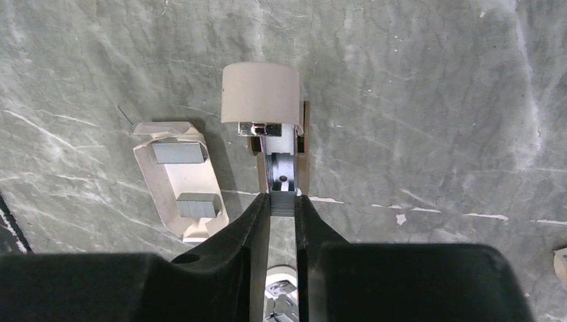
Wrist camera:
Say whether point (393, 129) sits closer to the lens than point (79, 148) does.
yes
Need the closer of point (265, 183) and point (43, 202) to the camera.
point (265, 183)
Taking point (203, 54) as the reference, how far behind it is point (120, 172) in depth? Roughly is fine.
roughly 42 mm
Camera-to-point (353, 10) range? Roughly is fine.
roughly 127 mm
